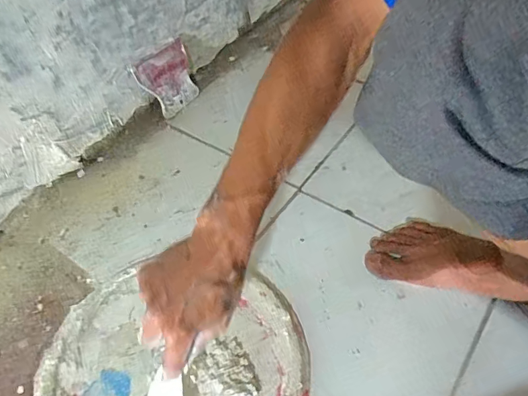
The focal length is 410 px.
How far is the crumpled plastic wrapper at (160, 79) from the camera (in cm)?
75.0
